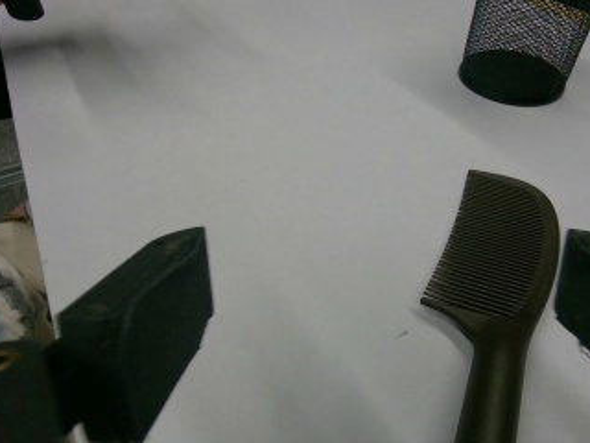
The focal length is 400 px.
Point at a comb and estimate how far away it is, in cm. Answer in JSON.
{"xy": [493, 277], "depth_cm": 18.2}
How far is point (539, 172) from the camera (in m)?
0.245
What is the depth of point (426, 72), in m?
0.329
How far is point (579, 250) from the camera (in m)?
0.087
